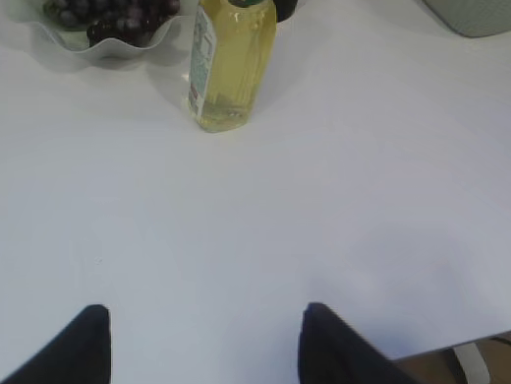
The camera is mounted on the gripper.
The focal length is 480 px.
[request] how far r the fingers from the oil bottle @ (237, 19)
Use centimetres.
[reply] 32.9 centimetres
